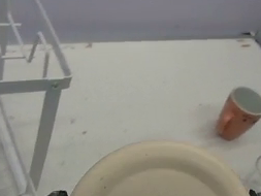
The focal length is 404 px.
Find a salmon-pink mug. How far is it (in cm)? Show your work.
Position in the image: (239, 113)
Opposite edges: (228, 140), (253, 89)
Size in the image = sqrt((253 - 228)^2 + (140 - 89)^2) = 57 px
True size: about 10.2 cm
Depth = focal length * true size / size in the image = 404 * 10.2 / 57 = 72.3 cm
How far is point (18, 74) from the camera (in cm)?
65.6
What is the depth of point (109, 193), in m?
0.117
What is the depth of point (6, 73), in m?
0.648
